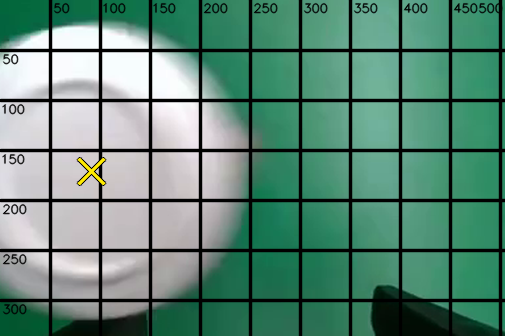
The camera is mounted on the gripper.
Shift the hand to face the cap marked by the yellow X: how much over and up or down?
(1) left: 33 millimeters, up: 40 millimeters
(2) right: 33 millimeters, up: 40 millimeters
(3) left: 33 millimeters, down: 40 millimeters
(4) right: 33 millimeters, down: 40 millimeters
(1) left: 33 millimeters, up: 40 millimeters
